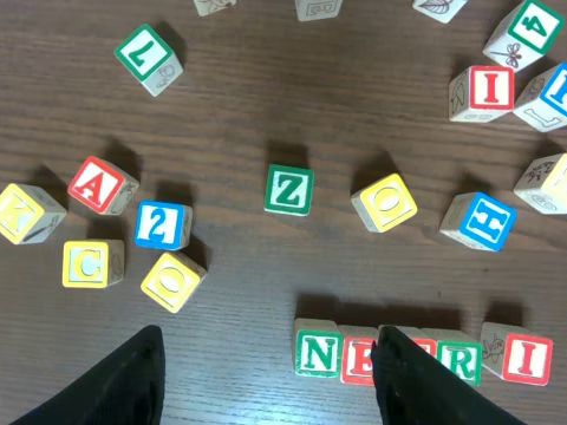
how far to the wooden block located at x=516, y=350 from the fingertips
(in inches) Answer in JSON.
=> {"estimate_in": 9.0}
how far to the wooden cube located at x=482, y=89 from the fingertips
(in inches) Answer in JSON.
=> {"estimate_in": 9.5}
